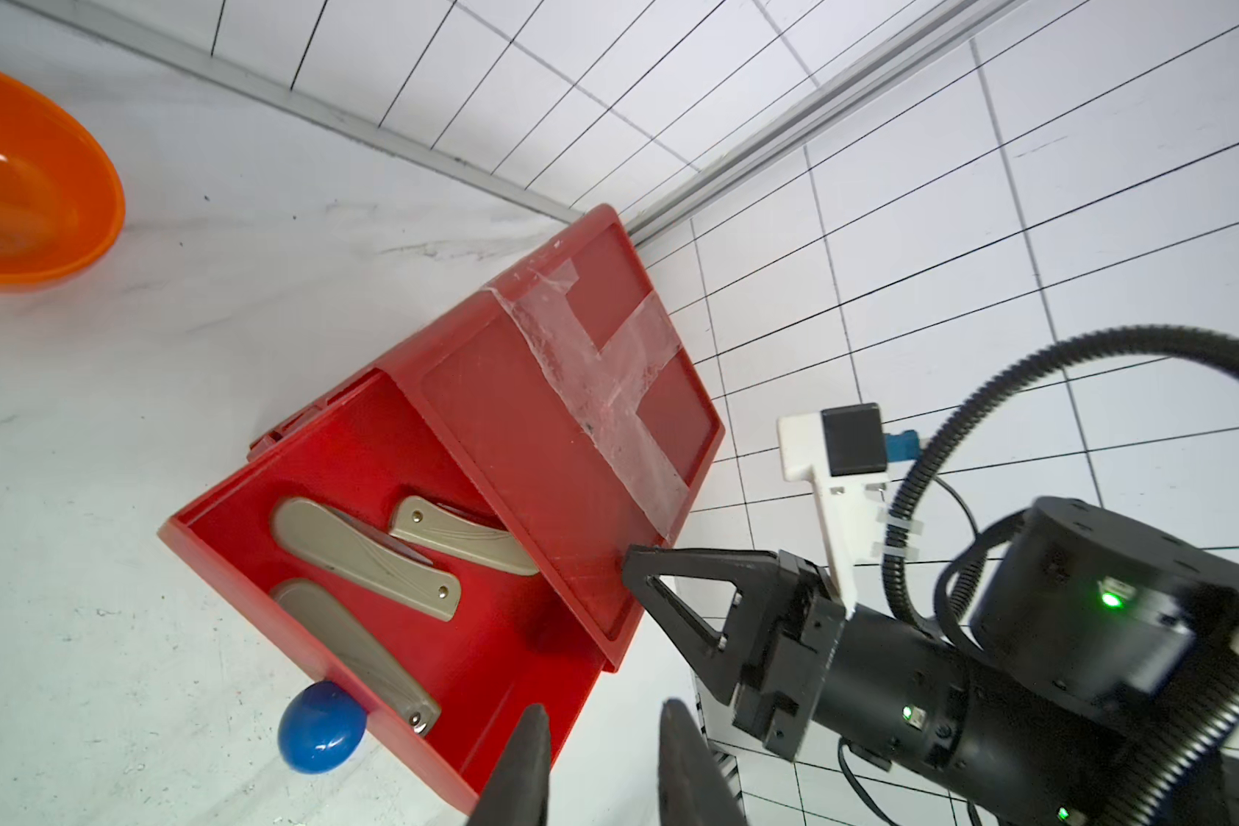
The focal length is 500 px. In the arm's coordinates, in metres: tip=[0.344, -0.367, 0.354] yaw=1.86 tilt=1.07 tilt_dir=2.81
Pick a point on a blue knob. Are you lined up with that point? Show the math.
Blue knob: at (320, 724)
Going straight down, the gripper lands at: (319, 671)
Offset right in the picture ≈ 0.005 m
Offset up in the picture ≈ -0.017 m
Picture right, in the arm's axes = (cos(yaw), sin(yaw)) = (cos(1.86), sin(1.86)) = (-0.285, 0.958)
Picture up, in the arm's axes = (-sin(yaw), cos(yaw)) = (-0.958, -0.285)
Move = offset right * picture right + offset up * picture up = 0.005 * (-0.285, 0.958) + (-0.017) * (-0.958, -0.285) = (0.015, 0.010) m
Target = tip + move = (0.344, -0.367) + (0.015, 0.010) = (0.359, -0.357) m
Distance to move = sqrt(0.015^2 + 0.010^2) = 0.018 m
Lined up (within 0.02 m)? 0.018 < 0.02, so yes
